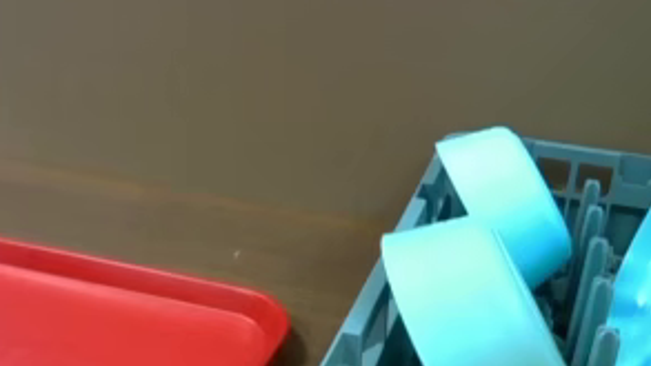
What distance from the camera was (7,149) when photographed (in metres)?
0.744

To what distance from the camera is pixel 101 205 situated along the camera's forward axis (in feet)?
2.142

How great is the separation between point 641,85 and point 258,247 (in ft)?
1.065

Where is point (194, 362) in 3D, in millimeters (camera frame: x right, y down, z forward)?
(-78, 109, 434)

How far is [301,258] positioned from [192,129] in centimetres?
17.7

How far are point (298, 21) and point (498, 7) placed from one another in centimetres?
16.3

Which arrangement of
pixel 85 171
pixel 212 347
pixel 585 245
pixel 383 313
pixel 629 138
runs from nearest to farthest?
pixel 383 313
pixel 212 347
pixel 585 245
pixel 629 138
pixel 85 171

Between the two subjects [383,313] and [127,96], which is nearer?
[383,313]

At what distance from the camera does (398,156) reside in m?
0.620

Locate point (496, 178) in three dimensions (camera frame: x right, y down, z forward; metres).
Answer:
(0.101, -0.002, 0.419)

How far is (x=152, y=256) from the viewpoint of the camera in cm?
56.9

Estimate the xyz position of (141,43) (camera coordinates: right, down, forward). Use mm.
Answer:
(-160, -122, 657)

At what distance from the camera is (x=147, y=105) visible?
678 millimetres

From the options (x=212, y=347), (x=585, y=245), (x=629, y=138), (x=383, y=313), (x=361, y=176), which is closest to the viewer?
(x=383, y=313)

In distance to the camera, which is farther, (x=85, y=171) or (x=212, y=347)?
(x=85, y=171)

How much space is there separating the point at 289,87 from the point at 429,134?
0.126m

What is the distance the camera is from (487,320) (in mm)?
278

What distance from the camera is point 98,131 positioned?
70.4 cm

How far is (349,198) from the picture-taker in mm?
647

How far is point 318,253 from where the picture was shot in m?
0.585

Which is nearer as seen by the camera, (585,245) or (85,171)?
(585,245)

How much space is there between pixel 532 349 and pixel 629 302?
6.65 inches

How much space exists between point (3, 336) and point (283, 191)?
0.280 meters
